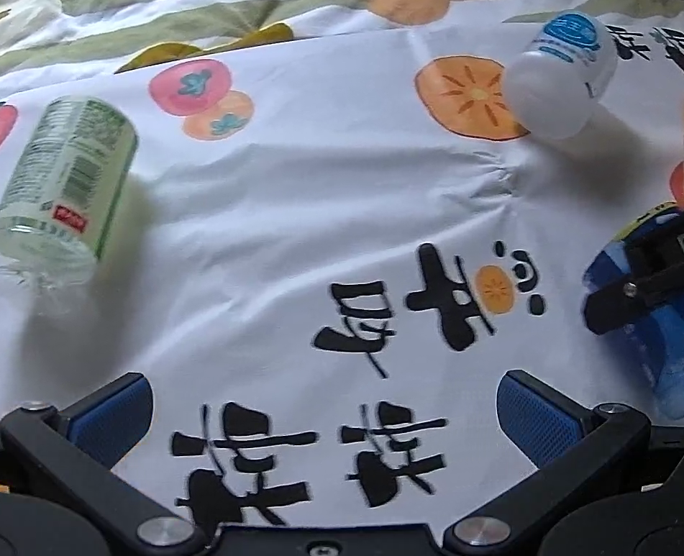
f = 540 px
Between pixel (161, 166) and pixel (44, 334), which is further from where the shot was taken?
Answer:
pixel (161, 166)
Can you measure pixel (23, 182) to pixel (161, 166) in centimeters? A rough figure will do.
Answer:
10 cm
Distance of pixel (13, 322) from the lens in centimeters? A rough figure will do.
Answer:
25 cm
If I'm looking through this camera, how far away is pixel (354, 137) in centimeters? A rough figure will do.
Answer:
32 cm
